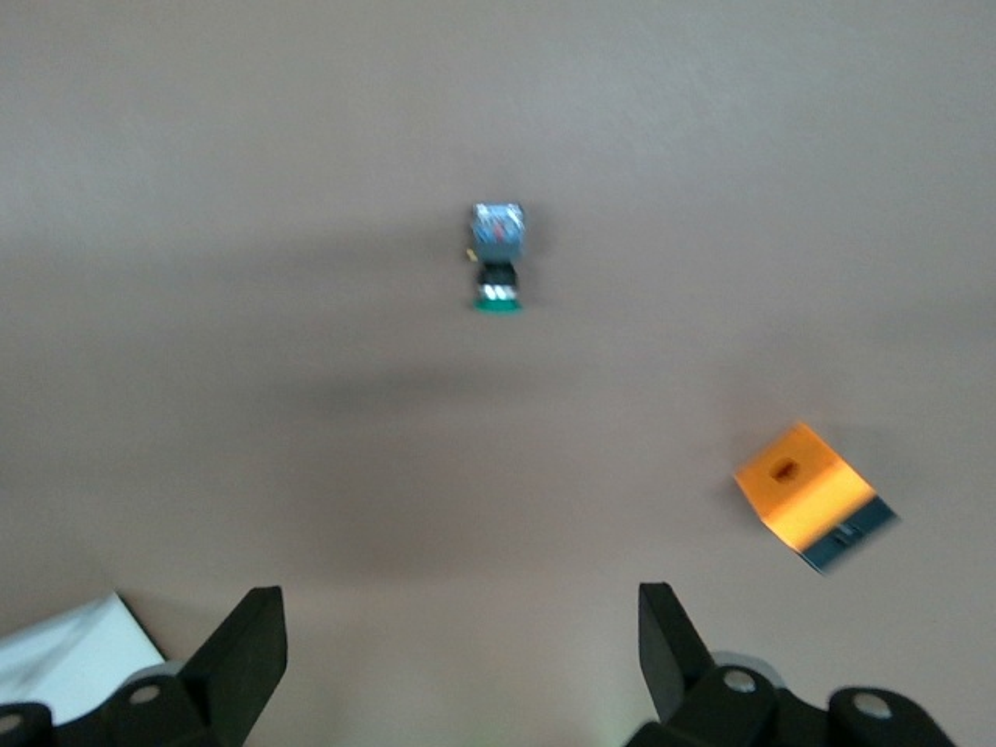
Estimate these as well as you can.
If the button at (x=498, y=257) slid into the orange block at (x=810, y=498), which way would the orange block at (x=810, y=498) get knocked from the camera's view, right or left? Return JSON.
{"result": "right"}

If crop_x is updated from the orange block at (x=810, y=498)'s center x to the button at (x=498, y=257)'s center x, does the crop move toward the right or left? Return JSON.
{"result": "left"}

